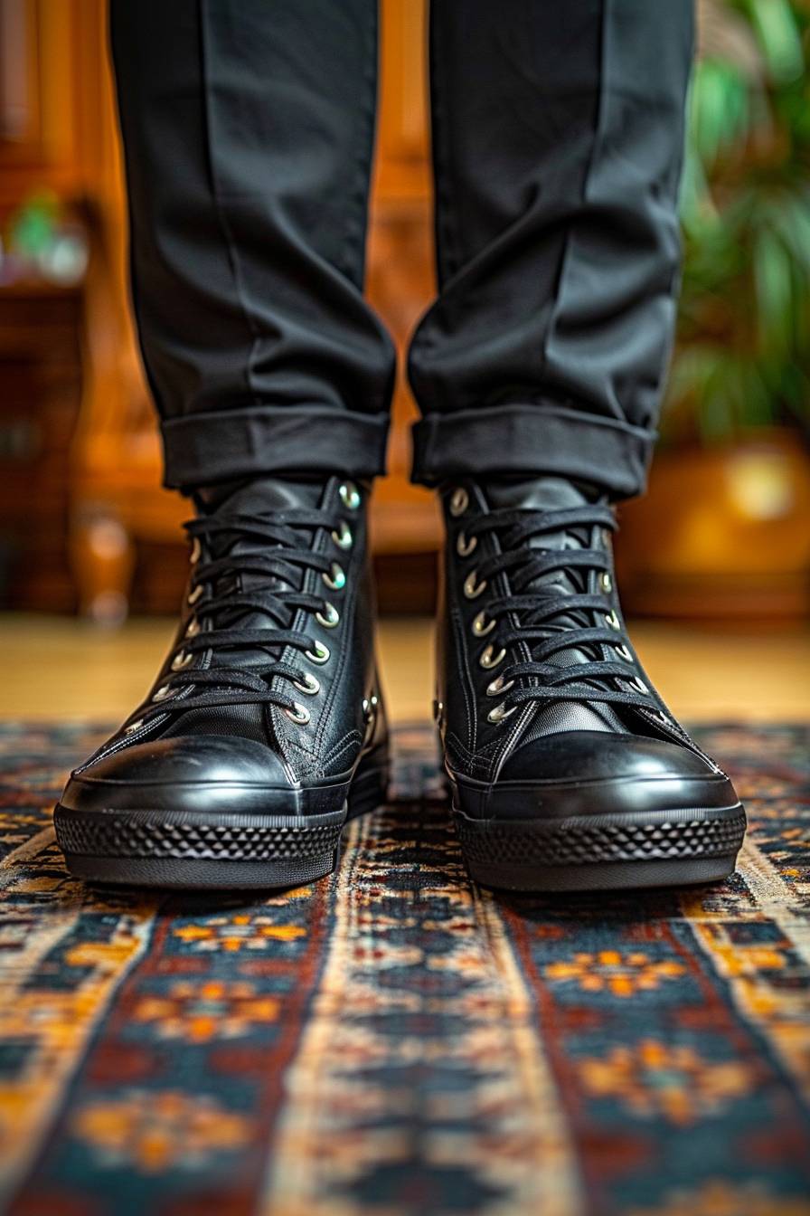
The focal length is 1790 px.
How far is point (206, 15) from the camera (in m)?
0.745
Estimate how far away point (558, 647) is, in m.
0.716
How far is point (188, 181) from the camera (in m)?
0.760
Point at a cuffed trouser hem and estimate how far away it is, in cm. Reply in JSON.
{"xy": [531, 446], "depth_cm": 75.5}
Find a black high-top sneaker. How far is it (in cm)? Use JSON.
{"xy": [248, 707], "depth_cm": 70.9}
